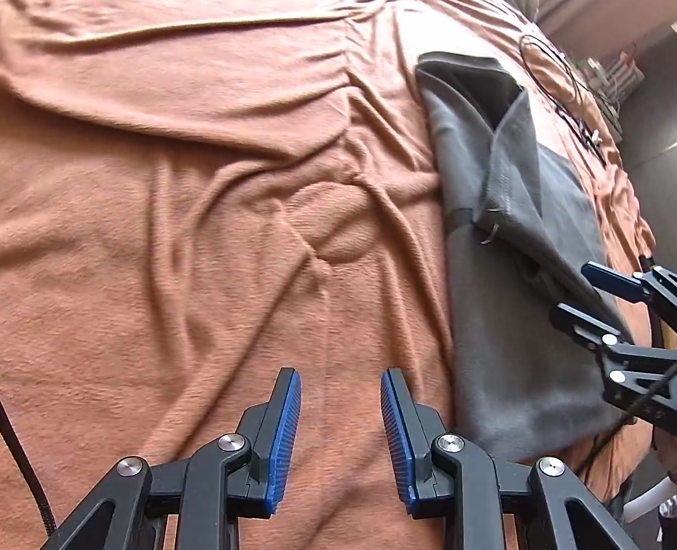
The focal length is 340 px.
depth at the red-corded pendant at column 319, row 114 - No red-corded pendant in view.
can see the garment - Yes.
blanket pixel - column 139, row 214
